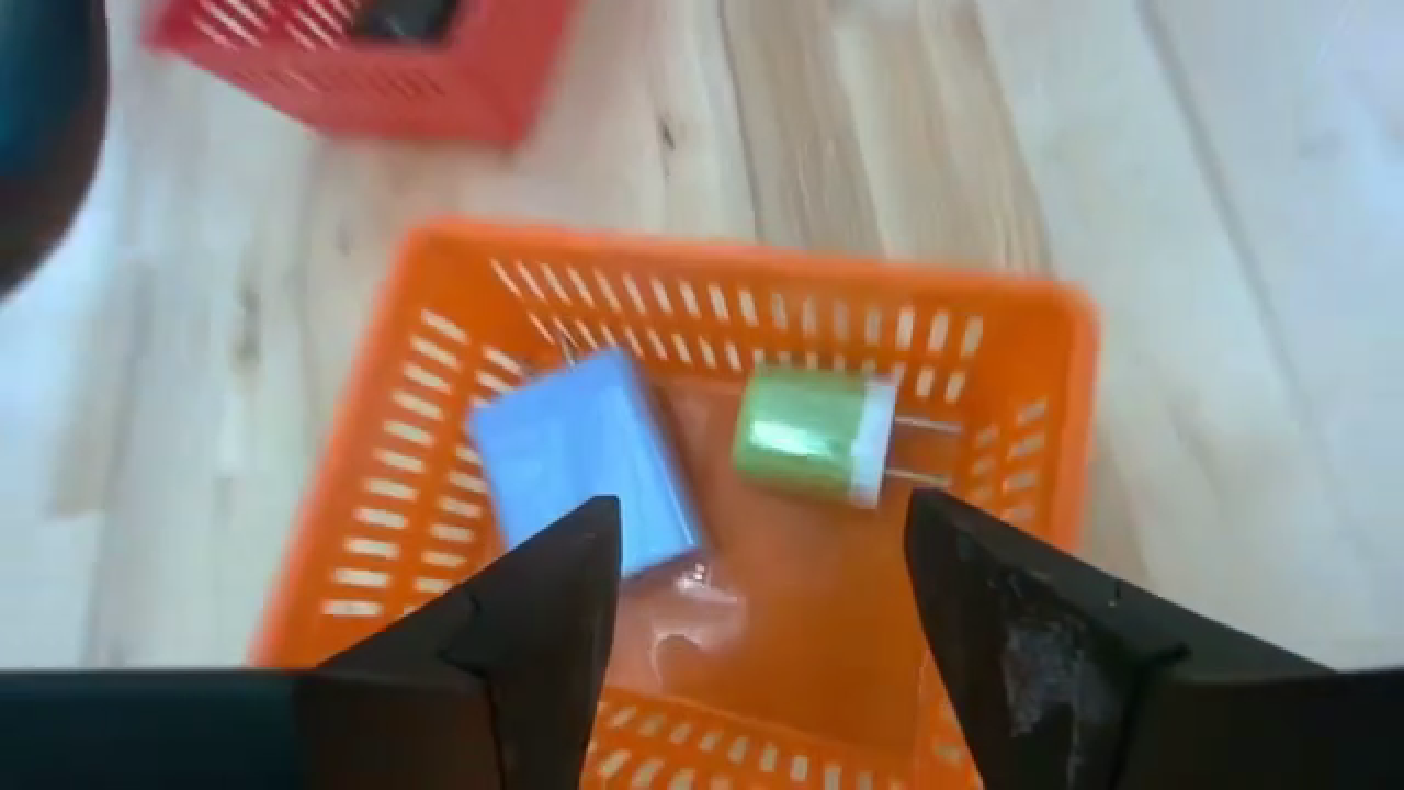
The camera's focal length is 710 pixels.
If I poke the left side of the green charger cube seen at (810, 431), as seen in the image, does it move closer to the light-blue block seen at (582, 459)? no
If a sheet slid horizontally across the camera's lens and covered the green charger cube seen at (810, 431) before the light-blue block seen at (582, 459), which side did it come in from, left or right? right
